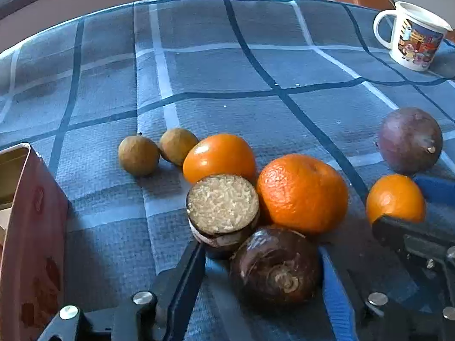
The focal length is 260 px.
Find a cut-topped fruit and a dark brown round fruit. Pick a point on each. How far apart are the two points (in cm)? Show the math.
Cut-topped fruit: at (222, 212), depth: about 11.2 cm
Dark brown round fruit: at (275, 266), depth: about 10.1 cm
Gap across the image: about 3.0 cm
Depth gap = 11.2 - 10.1 = 1.1 cm
Straight-line distance = sqrt(gap across the image^2 + depth gap^2) = sqrt(3.0^2 + 1.1^2) = 3.2 cm
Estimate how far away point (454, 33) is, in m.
1.557
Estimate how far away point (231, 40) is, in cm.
28.9
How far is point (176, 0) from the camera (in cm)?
28.1
